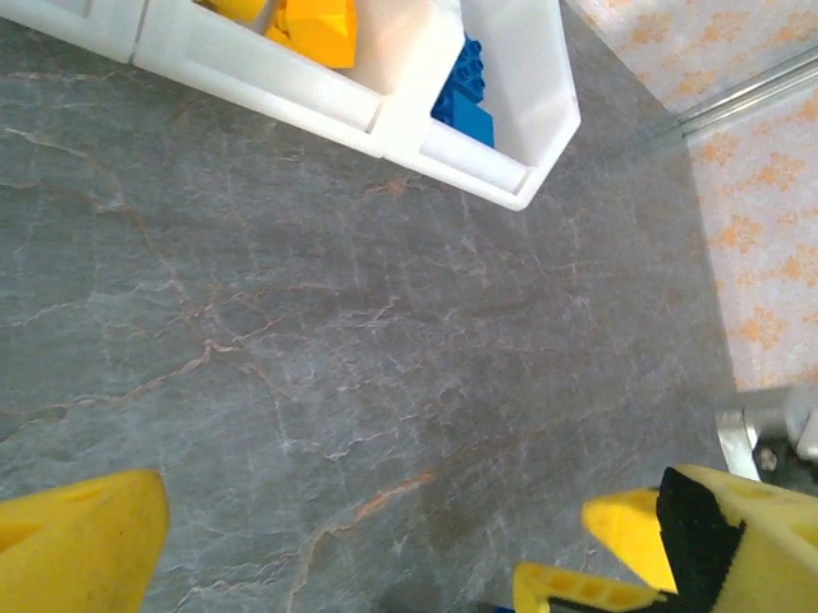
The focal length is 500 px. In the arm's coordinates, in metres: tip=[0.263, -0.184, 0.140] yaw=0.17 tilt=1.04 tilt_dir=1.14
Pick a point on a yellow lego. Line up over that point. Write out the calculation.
Yellow lego: pixel (320, 28)
Spot straight below the gripper: (169, 489)
Offset right in the image ≈ 0.027 m
Offset up in the image ≈ 0.210 m
Image right, in the arm's axes = (cos(yaw), sin(yaw)) = (cos(0.17), sin(0.17)) = (0.986, 0.169)
Image up, in the arm's axes = (-sin(yaw), cos(yaw)) = (-0.169, 0.986)
Move = offset right · image right + offset up · image up = 0.027 · (0.986, 0.169) + 0.210 · (-0.169, 0.986) = (-0.009, 0.212) m
New position = tip + move = (0.263, -0.184) + (-0.009, 0.212) = (0.254, 0.028) m
Distance to move = √((-0.009)² + 0.212²) = 0.212 m
Already lined up (within 0.02 m)? 0.212 ≥ 0.02, so no
